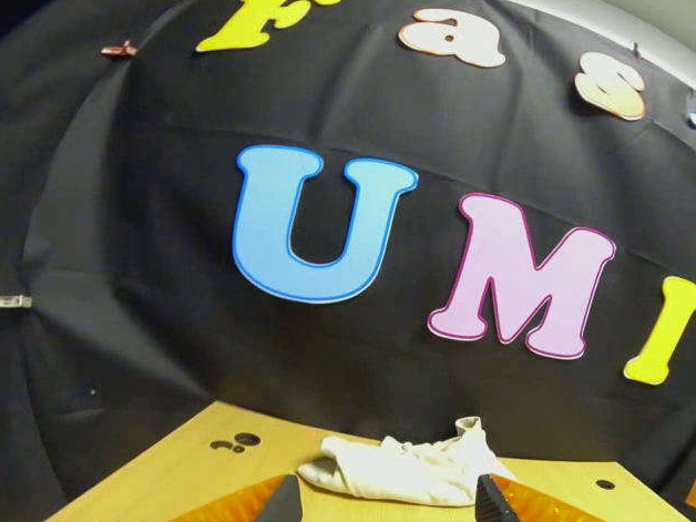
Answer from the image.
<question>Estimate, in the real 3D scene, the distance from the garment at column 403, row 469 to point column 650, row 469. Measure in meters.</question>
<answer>0.815</answer>
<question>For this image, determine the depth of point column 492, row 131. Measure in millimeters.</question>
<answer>614</answer>
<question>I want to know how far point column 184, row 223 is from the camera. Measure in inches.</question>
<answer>26.9</answer>
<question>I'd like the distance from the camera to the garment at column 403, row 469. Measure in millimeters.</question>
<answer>525</answer>
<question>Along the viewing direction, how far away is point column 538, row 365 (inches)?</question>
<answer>24.5</answer>
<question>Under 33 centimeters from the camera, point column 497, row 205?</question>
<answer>no</answer>
